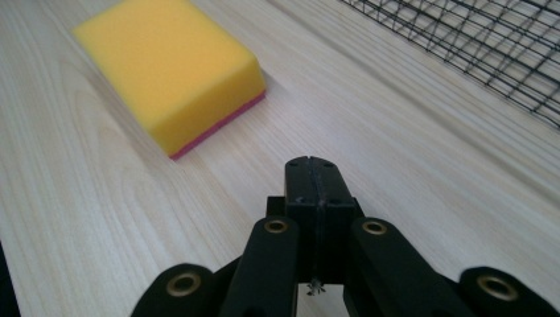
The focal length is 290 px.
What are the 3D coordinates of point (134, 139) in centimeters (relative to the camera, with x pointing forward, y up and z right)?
(17.1, 1.1, -8.7)

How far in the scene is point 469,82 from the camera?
163mm

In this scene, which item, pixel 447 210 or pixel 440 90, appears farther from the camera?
pixel 440 90

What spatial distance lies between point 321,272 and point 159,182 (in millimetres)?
111

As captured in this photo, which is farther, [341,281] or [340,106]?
[340,106]

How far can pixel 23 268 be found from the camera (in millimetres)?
141

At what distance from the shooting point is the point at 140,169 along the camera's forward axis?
16.1 centimetres

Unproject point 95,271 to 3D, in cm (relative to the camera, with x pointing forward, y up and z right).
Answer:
(13.7, -5.4, -8.8)

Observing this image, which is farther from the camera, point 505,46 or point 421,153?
point 505,46

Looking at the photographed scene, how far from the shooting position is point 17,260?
14.4 cm

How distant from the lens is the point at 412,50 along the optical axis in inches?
7.07

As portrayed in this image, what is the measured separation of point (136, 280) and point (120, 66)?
0.11 m

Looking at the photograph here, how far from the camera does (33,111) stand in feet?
0.63

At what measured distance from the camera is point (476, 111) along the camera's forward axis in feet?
0.51

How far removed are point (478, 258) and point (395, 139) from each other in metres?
0.07

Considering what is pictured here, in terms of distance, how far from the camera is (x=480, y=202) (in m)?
0.13

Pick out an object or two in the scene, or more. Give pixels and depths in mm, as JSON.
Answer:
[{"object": "sponge", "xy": [173, 62], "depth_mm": 155}]

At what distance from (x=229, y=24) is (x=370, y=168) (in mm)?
149
